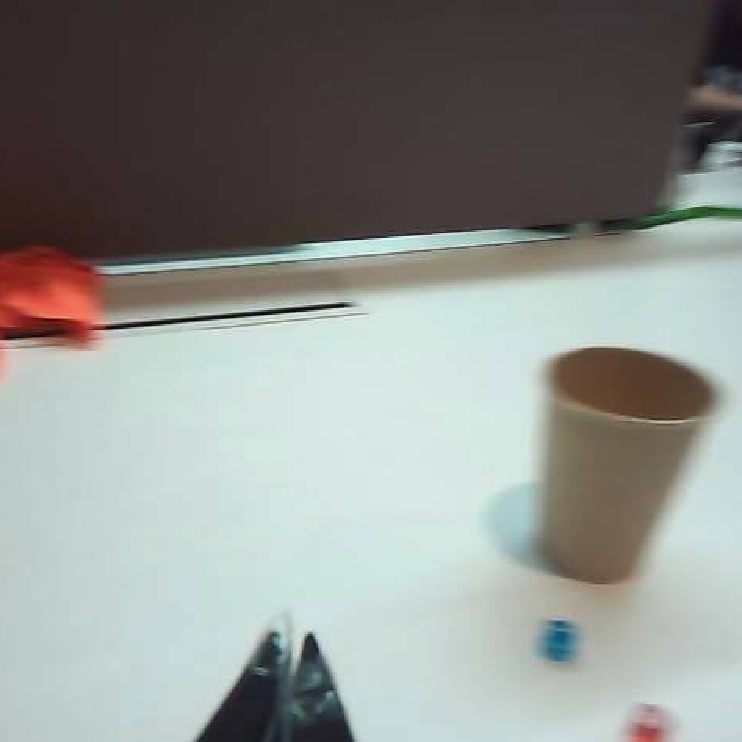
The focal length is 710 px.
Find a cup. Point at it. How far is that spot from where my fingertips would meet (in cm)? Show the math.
Where the fingertips would meet: pixel (288, 662), depth ≈ 9.5 cm
Cup: pixel (622, 461), depth ≈ 29.2 cm
Ahead = object depth - fingertip depth = 29.2 - 9.5 = 19.7 cm
Right of the fingertips ≈ 11.8 cm
Down from the fingertips ≈ -0.4 cm
Distance = √(ahead² + right² + down²) = √(19.7² + 11.8² + (-0.4)²) = 23.0 cm
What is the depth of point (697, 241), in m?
0.822
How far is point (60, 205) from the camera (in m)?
0.643
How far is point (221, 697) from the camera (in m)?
0.274
